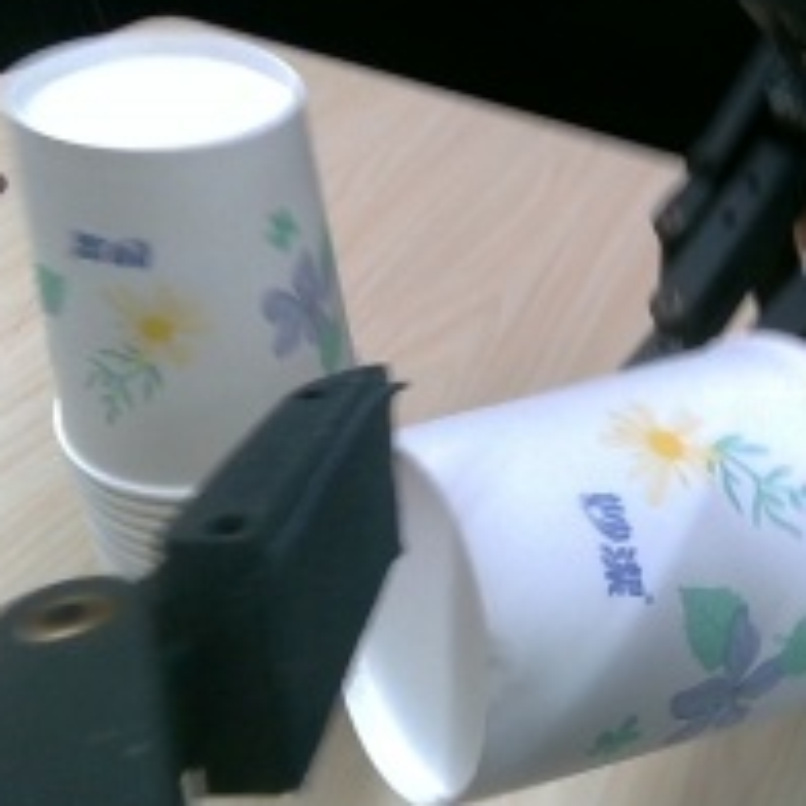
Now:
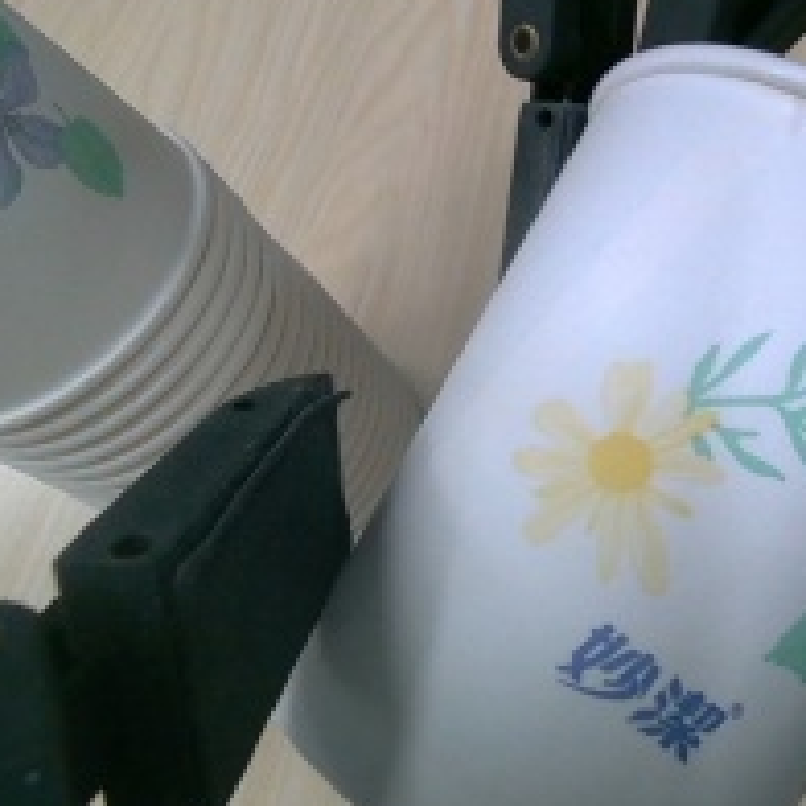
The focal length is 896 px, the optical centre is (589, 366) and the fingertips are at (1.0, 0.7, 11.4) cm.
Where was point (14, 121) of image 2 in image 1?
[313, 308]
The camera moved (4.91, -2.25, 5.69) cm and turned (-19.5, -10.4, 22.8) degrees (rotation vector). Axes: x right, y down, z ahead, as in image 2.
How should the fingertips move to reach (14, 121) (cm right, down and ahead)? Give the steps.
Match in image 1: (313, 308)
Lens distortion: small
With the camera's turn undone = (313, 308) rotated by (19.5, 10.4, -22.8) degrees = (407, 86)
Disparity in x = 407 − 14 = 393 px
Pixels from centre = 407 − 589 = -182 px
Depth = (focal length × move right − pixels from centre × move ahead) / disparity = (896 × 4.91 − (-182) × 5.69) / 393 = (4399.36 − (-1035.58)) / 393 = 5434.94 / 393 = 13.8 cm
Right of the camera = (x − centre x) × depth / focal length = (14 − 589) × 13.8 / 896 = -8.9 cm
Down from the camera = (y − centre y) × depth / focal length = (121 − 366) × 13.8 / 896 = -3.8 cm
Offset = (right, down, depth) − fingertips = (-8.9, -3.8, 13.8) − (1.0, 0.7, 11.4) = (-9.9, -4.5, 2.4) cm
Would closing now pinch that exact spot? no
